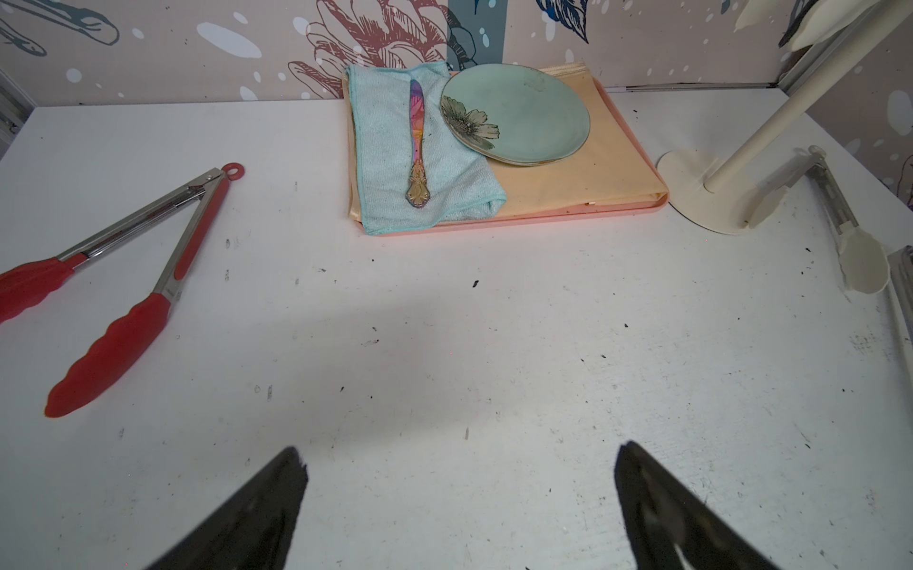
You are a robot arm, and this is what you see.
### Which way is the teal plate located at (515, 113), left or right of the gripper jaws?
Right.

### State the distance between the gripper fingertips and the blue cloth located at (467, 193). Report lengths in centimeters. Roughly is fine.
26cm.

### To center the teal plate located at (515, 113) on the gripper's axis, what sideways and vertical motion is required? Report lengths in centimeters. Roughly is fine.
8cm to the right, 8cm up.

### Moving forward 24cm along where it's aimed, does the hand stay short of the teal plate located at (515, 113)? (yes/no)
Yes.

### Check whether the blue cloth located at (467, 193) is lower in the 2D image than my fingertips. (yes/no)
No.

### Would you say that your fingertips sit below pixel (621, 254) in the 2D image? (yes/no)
Yes.

